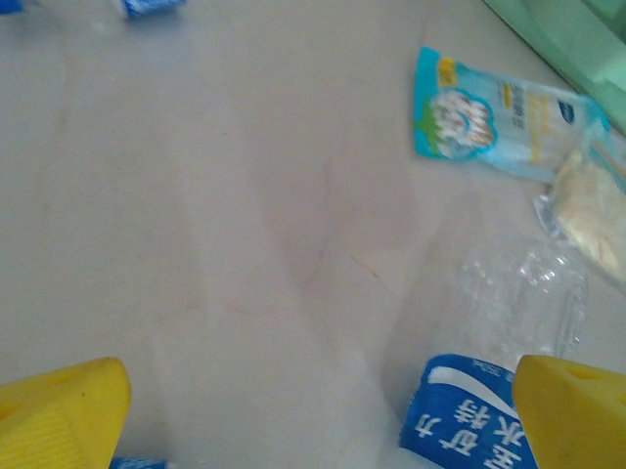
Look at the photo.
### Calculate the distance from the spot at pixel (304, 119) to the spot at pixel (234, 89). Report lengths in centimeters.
5.3 cm

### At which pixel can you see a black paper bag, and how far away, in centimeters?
Not in view

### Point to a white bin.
Not found

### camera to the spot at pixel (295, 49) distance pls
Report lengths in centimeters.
29.0 cm

